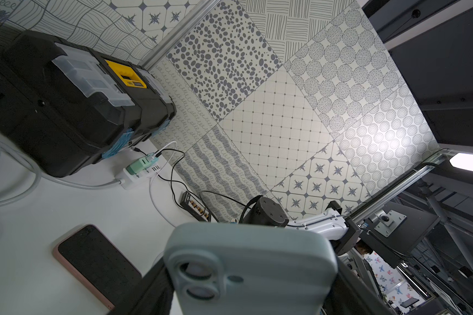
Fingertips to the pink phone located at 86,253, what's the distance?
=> 35.3 centimeters
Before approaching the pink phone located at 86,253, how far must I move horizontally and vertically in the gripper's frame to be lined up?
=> left by 26.7 centimeters and down by 18.3 centimeters
